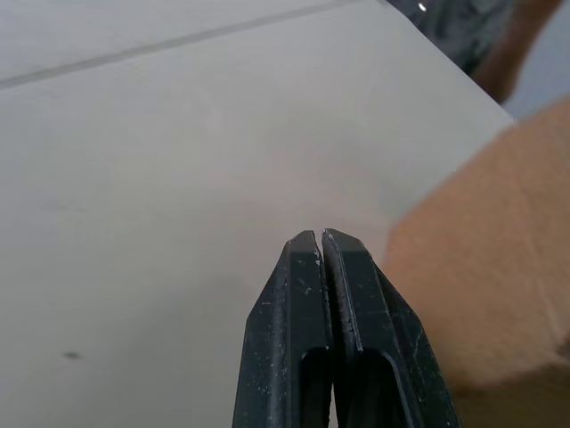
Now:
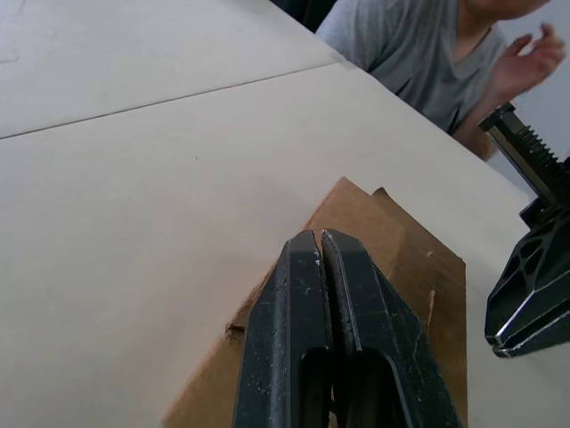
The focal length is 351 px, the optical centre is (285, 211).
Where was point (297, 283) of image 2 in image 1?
on the gripper
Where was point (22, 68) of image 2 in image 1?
out of view
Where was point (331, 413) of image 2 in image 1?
on the gripper
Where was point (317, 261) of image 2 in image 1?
on the gripper
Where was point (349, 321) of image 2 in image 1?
on the gripper
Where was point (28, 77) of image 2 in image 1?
out of view
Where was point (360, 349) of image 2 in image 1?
on the gripper
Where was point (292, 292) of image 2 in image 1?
on the gripper
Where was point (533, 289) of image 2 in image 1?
out of view
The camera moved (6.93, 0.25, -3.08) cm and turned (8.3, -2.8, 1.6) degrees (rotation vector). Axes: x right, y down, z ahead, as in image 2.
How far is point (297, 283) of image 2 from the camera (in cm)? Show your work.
In image 1: it moves with the camera, so can't triangulate
Depth by eye ≈ 6.8 cm
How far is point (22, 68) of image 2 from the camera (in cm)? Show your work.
In image 1: out of view, so can't triangulate
Depth by eye ≈ 19.6 cm
